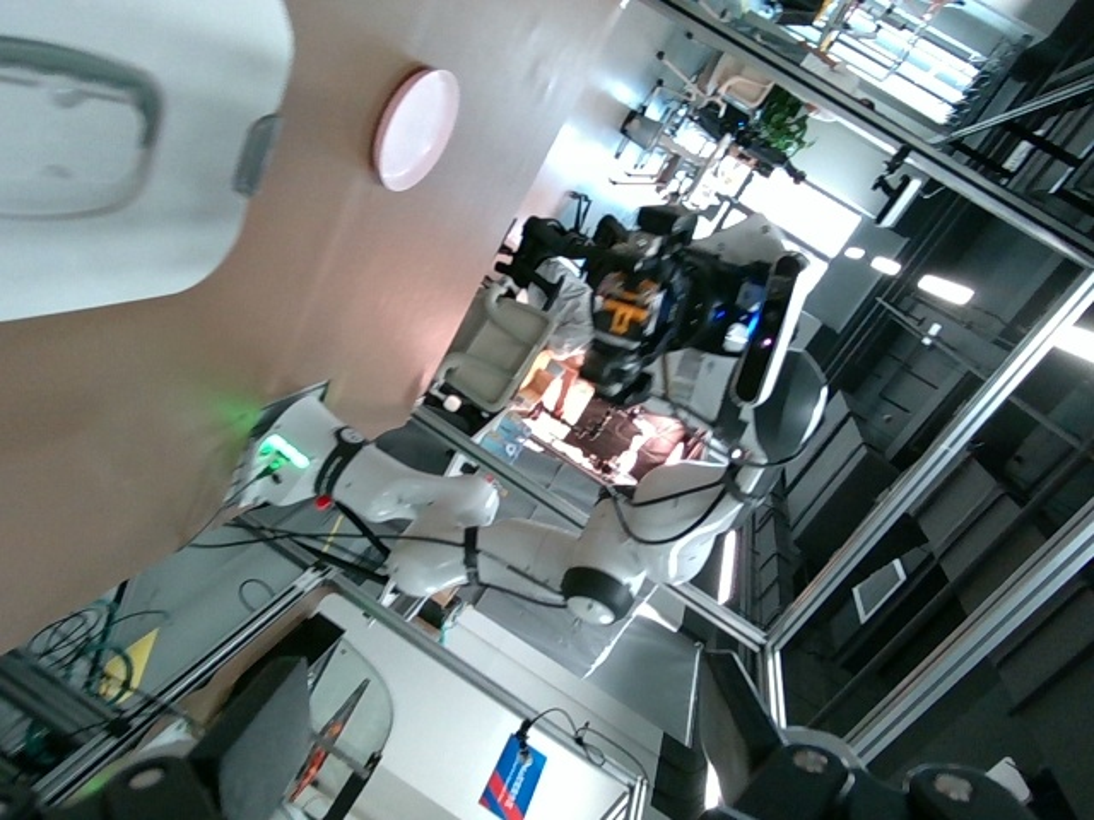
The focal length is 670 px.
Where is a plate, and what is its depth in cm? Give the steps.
Location: (419, 115)
Edges: (395, 190), (435, 70)
Size in the image = sqrt((435 - 395)**2 + (190 - 70)**2) = 126 px
Physical size ~ 18.2 cm
Distance from the camera = focal length * physical size / size in the image = 670 * 18.2 / 126 = 96.8 cm
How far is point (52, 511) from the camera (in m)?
0.751
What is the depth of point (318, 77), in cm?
73.5
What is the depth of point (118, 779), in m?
0.102
